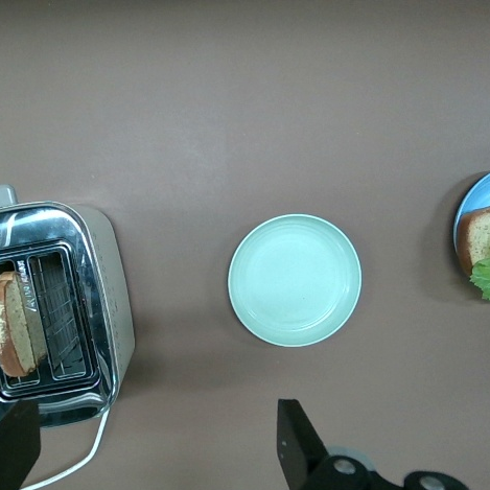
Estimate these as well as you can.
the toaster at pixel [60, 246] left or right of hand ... Left.
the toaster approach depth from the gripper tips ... 0.269 m.
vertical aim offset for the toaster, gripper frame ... 0.049 m up.
